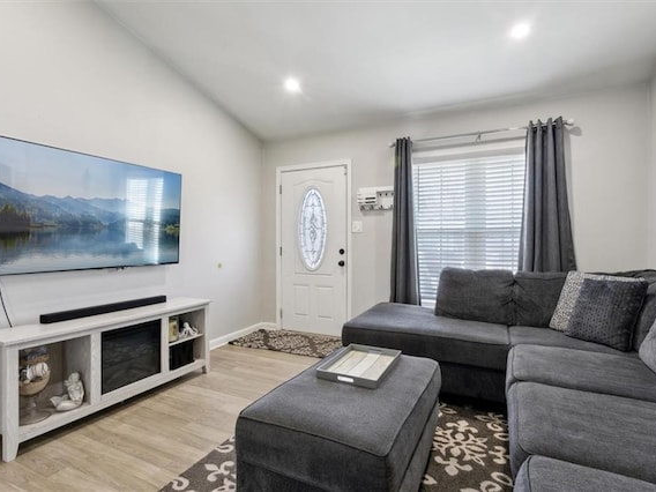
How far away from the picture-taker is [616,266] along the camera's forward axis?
3104mm

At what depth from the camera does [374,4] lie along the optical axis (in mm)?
2419

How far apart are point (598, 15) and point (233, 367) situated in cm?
386

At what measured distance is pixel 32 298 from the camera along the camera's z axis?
7.53 feet

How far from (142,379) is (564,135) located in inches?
160

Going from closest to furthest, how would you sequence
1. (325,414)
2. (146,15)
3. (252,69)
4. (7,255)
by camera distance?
(325,414) → (7,255) → (146,15) → (252,69)

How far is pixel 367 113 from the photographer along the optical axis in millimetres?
3842

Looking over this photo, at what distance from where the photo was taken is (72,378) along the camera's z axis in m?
2.21

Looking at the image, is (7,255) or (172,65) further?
(172,65)

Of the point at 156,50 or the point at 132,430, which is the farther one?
the point at 156,50

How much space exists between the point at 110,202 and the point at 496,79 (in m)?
3.37

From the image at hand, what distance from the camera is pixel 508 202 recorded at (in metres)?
3.46

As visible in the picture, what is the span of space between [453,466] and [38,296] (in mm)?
2758

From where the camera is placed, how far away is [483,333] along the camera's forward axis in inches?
98.1

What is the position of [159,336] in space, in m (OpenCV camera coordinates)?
(-1.31, 0.71, 2.69)

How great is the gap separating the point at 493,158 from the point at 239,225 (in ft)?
9.53

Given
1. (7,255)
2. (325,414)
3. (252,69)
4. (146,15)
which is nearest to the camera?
(325,414)

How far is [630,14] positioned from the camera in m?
2.33

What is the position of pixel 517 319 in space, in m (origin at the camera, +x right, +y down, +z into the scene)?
(1.50, 0.58, 2.79)

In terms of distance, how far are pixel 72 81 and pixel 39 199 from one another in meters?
0.97

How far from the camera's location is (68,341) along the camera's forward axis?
2.33 m

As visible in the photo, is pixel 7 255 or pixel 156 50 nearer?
pixel 7 255

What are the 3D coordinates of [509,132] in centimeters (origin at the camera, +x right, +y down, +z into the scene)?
(175, -110, 341)
